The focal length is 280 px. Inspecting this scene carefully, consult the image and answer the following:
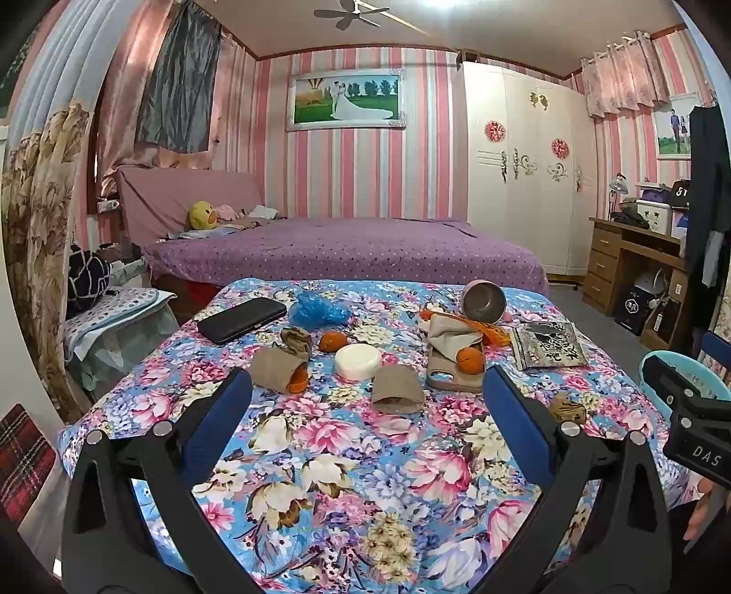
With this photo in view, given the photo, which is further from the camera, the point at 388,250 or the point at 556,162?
the point at 556,162

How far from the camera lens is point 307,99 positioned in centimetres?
262.5

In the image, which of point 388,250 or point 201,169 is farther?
point 201,169

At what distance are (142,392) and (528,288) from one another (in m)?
1.32

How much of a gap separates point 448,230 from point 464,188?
2.750ft

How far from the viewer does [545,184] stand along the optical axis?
7.162 ft

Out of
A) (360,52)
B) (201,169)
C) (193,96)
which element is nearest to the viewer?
(193,96)

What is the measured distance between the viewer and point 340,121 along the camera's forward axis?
2.70 m

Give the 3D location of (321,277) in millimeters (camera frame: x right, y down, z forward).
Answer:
(-184, -59, 1180)

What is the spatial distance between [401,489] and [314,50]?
12.353 ft

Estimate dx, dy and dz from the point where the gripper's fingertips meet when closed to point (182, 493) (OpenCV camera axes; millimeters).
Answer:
(-40, 10, -91)

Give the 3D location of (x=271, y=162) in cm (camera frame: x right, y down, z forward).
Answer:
(-107.8, -147.6, 289.7)

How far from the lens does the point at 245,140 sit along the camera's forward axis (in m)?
2.70

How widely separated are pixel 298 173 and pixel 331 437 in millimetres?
3153

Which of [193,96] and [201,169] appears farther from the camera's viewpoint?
[201,169]

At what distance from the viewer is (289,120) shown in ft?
8.91

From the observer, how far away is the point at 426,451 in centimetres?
21.2

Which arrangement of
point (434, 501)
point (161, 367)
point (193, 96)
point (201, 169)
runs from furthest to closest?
point (201, 169), point (193, 96), point (161, 367), point (434, 501)

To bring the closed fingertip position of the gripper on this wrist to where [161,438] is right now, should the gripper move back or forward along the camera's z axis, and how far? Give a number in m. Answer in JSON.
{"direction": "back", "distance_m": 0.076}

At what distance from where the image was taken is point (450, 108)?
8.428ft

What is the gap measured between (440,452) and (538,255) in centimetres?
277.8

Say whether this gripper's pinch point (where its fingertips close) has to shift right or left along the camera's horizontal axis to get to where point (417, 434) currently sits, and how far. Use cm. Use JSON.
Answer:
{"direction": "right", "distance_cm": 4.8}

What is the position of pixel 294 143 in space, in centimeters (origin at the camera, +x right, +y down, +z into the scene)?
(-79.3, -166.6, 281.2)

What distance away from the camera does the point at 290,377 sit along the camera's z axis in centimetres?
27.6

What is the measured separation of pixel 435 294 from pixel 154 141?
6.275ft

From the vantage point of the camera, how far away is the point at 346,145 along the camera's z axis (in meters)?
2.80

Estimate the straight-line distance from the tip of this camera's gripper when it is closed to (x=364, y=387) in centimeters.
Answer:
19.3
